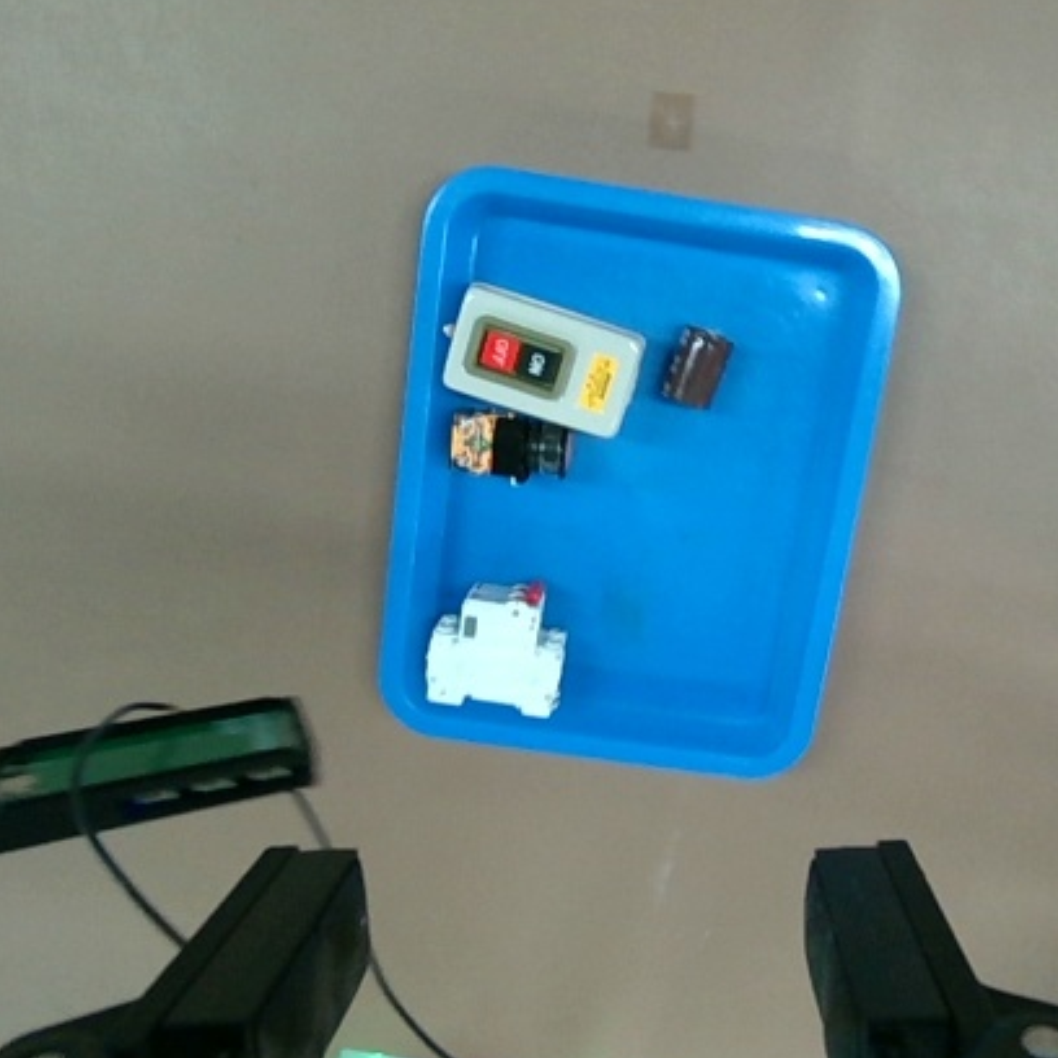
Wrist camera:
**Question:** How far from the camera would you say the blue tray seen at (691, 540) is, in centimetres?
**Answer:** approx. 61.1 cm

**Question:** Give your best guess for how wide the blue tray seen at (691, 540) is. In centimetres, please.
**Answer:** approx. 26.2 cm

